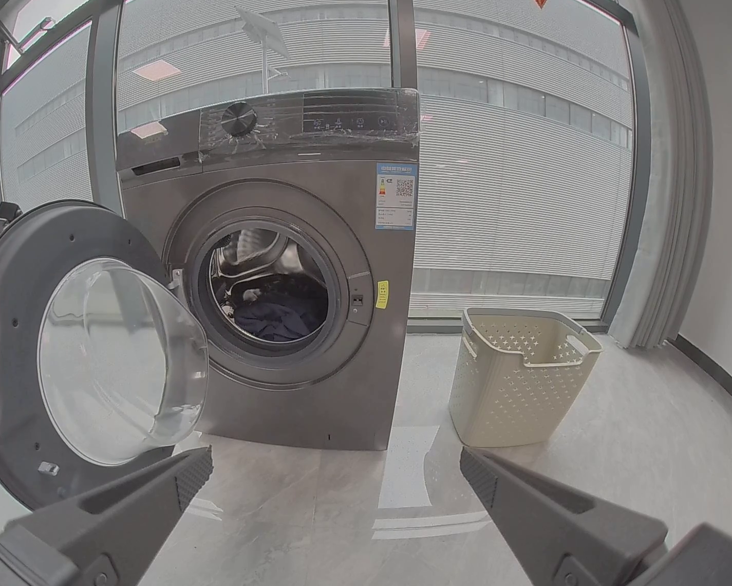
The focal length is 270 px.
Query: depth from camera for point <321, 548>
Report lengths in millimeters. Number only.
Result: 419
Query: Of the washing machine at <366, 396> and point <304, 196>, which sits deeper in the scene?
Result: washing machine at <366, 396>
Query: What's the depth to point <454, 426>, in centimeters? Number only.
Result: 77.5
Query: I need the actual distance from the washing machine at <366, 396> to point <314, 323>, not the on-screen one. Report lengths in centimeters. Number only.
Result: 21.3
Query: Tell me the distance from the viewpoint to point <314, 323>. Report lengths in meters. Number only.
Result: 0.632
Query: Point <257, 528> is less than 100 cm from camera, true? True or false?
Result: true
